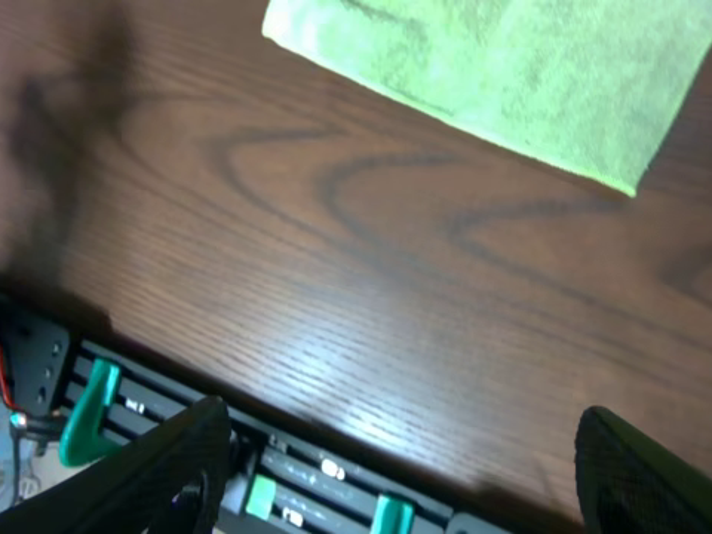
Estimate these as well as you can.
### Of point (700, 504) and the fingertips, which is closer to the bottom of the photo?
point (700, 504)

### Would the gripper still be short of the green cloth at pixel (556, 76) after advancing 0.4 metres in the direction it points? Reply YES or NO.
NO

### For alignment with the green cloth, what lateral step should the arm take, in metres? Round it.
0.10 right

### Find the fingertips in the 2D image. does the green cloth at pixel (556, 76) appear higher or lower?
higher

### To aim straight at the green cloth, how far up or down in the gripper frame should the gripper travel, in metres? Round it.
0.05 up

